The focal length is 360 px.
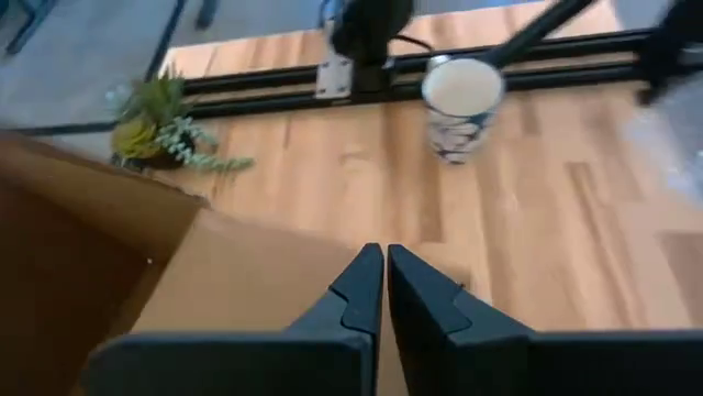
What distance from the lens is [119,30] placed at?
6.938 ft

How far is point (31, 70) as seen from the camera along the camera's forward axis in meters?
2.070

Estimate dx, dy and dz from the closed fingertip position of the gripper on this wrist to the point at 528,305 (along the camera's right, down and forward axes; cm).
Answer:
(17.0, 8.8, 25.5)

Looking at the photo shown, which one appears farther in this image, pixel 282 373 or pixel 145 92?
pixel 145 92

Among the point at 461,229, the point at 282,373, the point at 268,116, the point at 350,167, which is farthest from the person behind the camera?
the point at 268,116

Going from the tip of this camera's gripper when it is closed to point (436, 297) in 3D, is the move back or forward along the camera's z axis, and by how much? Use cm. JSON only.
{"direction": "back", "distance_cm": 3.9}

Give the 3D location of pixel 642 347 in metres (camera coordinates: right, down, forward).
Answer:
(0.028, 0.014, 0.035)

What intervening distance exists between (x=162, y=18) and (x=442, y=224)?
235.5 cm

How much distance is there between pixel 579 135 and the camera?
44.0 cm

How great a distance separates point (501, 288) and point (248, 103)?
437mm

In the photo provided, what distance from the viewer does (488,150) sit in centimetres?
45.3

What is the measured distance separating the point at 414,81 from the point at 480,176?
17.1 cm

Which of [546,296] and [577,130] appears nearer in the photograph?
[546,296]

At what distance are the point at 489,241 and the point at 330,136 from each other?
256 millimetres

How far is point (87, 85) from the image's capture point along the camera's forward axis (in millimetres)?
1915

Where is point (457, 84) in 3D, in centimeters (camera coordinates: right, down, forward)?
(11.0, -12.4, 37.8)

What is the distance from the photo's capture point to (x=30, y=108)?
6.266 feet

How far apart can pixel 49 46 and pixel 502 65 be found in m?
2.774

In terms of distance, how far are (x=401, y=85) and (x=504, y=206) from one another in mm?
223

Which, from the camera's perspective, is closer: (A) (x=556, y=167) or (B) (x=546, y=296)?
(B) (x=546, y=296)

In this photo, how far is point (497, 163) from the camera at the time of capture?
17.44 inches

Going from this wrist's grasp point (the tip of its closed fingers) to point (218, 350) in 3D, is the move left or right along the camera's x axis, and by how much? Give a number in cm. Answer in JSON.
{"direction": "left", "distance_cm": 2.3}

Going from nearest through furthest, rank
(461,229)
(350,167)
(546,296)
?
(546,296)
(461,229)
(350,167)

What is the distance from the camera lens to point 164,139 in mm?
509

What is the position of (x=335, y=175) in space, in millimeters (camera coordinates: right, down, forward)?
(-25, -34, 478)

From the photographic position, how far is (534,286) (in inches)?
14.61

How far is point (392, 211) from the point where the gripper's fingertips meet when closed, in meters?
0.331
